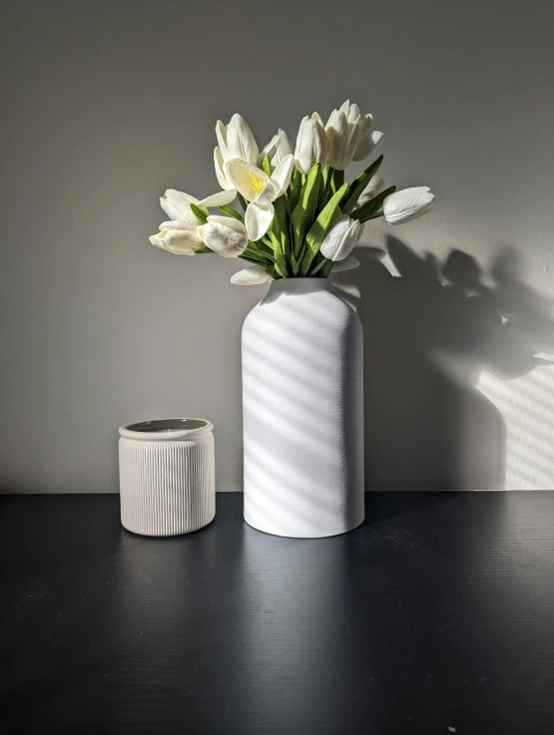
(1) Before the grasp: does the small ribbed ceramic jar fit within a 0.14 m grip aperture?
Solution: yes
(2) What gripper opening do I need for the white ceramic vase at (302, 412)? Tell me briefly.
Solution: 0.110 m or so.
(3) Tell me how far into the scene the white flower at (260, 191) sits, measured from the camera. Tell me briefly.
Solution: Somewhere near 0.645 m.
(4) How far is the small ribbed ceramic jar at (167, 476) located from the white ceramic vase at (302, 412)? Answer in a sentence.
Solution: That's roughly 0.140 m.
